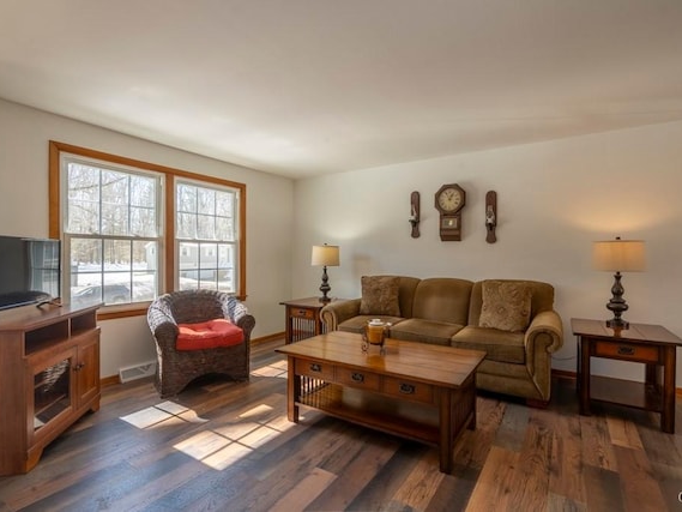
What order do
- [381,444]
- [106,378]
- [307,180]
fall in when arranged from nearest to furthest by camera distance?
1. [381,444]
2. [106,378]
3. [307,180]

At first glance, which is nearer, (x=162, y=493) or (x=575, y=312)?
(x=162, y=493)

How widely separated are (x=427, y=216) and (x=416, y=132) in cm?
121

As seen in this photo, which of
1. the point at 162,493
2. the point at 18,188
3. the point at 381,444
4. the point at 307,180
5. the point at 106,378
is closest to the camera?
the point at 162,493

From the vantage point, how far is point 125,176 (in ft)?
11.3

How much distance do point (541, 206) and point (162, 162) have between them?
390 centimetres

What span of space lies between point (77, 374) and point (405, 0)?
9.85ft

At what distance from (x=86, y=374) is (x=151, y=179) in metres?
1.96

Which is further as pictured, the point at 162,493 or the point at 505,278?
the point at 505,278

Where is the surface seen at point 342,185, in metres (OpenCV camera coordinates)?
(0.02, -0.97, 4.94)

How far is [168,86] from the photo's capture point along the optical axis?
2.44m

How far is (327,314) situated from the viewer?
150 inches

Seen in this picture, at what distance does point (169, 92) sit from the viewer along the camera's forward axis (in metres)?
2.53

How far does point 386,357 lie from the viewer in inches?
94.2

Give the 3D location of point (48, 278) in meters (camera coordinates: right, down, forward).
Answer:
(-2.08, 0.16, 2.55)

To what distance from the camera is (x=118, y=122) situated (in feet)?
10.2

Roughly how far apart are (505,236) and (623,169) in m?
1.15

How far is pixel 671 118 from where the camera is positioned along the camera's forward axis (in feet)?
9.80

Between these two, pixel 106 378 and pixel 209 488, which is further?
pixel 106 378

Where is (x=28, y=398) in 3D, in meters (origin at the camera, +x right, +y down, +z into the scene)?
(-1.73, 0.79, 1.98)

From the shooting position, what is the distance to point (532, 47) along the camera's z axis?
77.5 inches

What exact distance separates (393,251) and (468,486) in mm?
2925

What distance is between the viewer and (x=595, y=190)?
3377 millimetres
